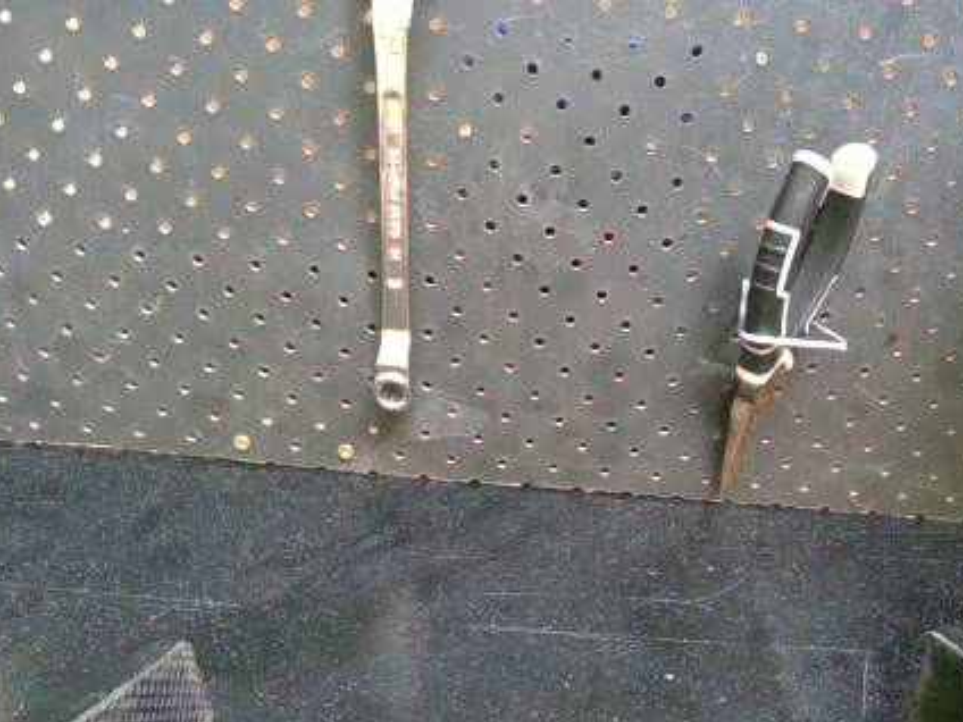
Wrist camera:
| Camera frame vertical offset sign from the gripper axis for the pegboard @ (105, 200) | up |
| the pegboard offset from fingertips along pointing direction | 25.1 cm |
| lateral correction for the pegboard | left 19.9 cm |
